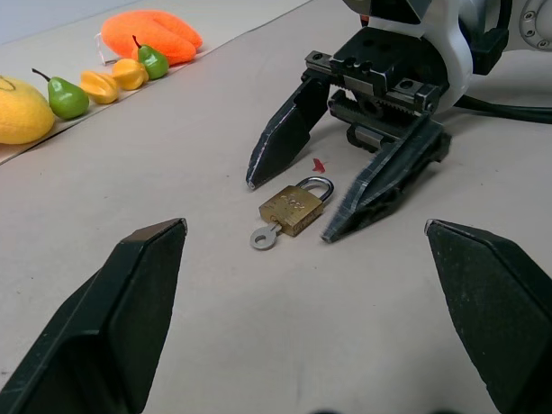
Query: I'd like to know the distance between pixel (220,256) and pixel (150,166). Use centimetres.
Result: approx. 10.5 cm
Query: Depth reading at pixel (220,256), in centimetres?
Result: approx. 17.5 cm
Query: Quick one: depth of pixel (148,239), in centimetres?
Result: approx. 7.8 cm
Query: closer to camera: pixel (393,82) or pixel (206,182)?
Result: pixel (393,82)
